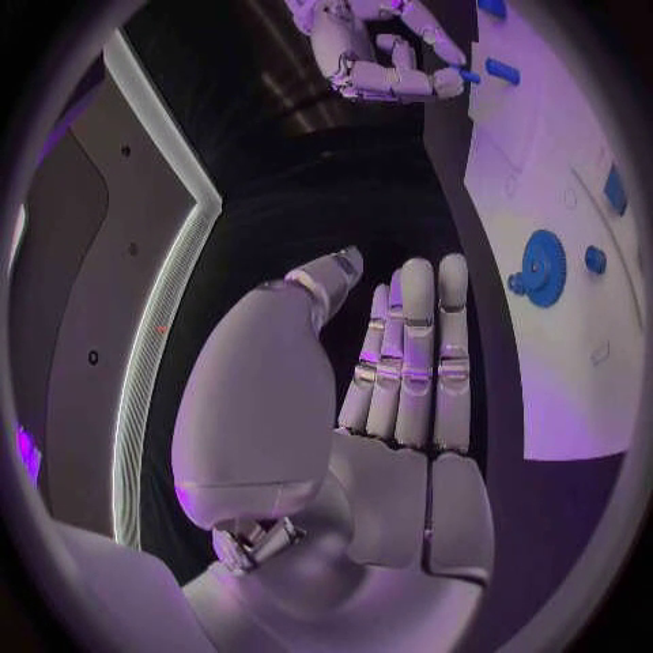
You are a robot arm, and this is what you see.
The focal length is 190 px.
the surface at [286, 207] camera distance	0.92 meters
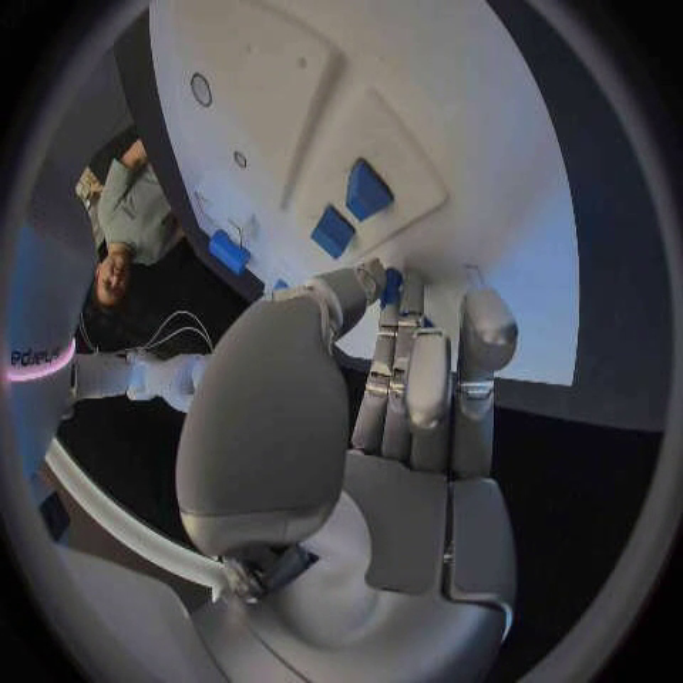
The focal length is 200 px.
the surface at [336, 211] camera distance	0.11 meters
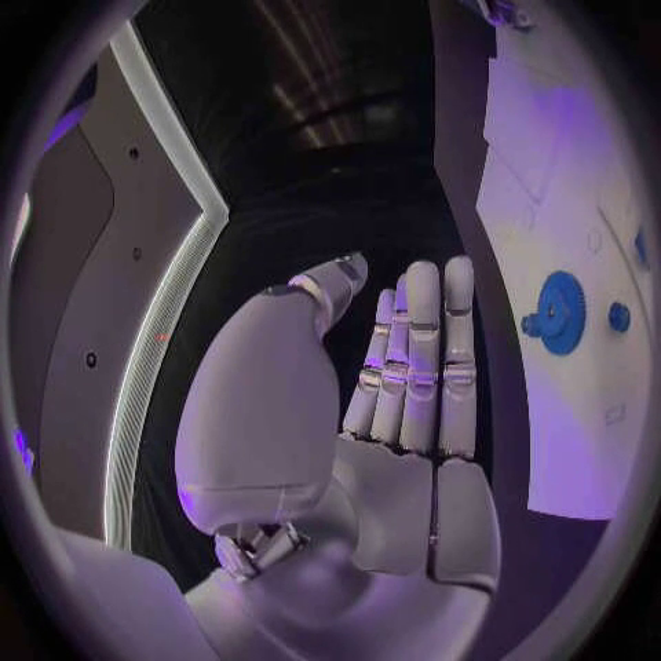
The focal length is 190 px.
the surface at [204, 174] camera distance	1.13 meters
